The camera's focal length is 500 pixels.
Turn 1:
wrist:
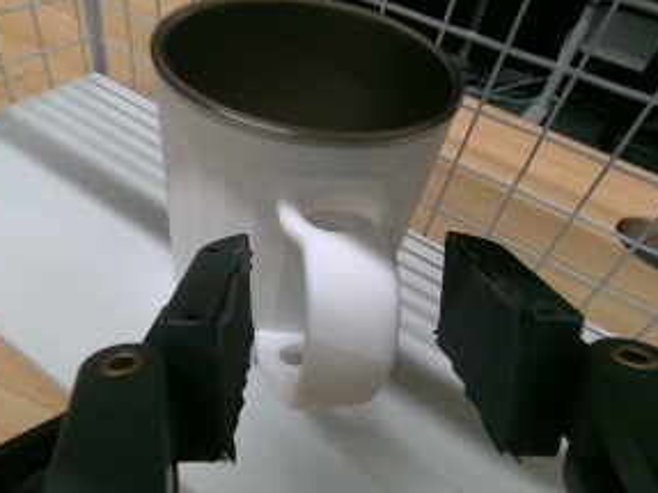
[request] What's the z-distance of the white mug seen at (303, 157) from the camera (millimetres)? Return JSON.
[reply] {"answer_mm": 117}
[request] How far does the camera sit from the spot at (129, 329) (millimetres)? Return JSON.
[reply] {"answer_mm": 183}
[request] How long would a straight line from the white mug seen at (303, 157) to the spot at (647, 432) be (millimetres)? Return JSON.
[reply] {"answer_mm": 84}
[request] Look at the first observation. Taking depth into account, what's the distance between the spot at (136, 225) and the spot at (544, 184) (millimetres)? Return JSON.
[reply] {"answer_mm": 252}
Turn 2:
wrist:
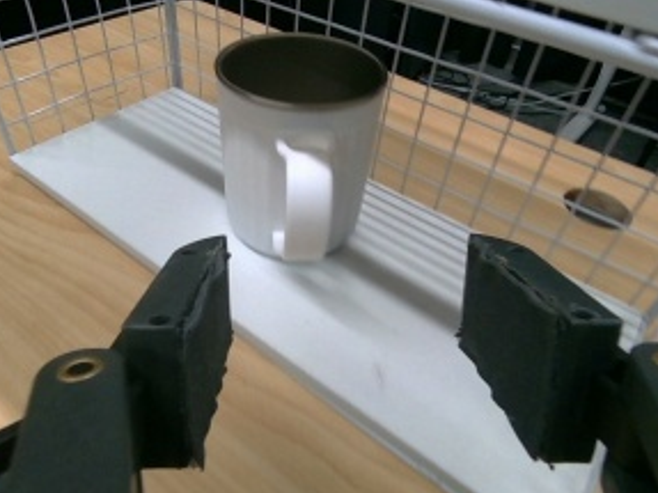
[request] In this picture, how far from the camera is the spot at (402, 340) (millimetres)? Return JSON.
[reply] {"answer_mm": 259}
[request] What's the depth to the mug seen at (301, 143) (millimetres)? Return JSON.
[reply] {"answer_mm": 217}
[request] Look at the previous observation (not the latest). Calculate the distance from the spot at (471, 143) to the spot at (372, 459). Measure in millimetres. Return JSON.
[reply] {"answer_mm": 247}
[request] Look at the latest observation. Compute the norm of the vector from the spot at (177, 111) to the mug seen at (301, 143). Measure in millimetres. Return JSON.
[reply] {"answer_mm": 224}
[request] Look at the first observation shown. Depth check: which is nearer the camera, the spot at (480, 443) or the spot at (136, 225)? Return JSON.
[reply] {"answer": "spot at (480, 443)"}
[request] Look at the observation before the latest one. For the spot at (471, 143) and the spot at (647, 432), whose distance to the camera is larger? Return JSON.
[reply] {"answer": "spot at (471, 143)"}
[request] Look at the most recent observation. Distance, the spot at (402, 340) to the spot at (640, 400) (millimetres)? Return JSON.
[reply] {"answer_mm": 198}
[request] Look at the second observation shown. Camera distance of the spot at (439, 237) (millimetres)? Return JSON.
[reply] {"answer_mm": 320}
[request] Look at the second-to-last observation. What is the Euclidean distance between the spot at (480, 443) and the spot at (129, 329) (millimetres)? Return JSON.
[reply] {"answer_mm": 133}
